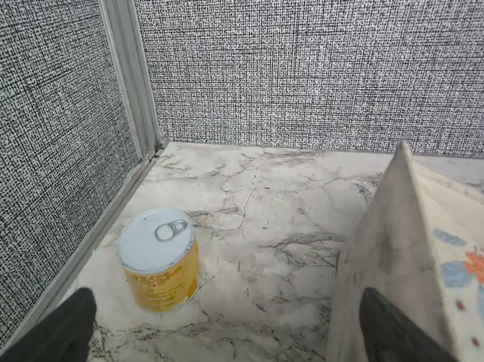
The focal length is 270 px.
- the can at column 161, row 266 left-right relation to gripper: left
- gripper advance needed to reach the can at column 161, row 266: 10.2 centimetres
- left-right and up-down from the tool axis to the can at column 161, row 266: left 5.1 centimetres, down 10.2 centimetres
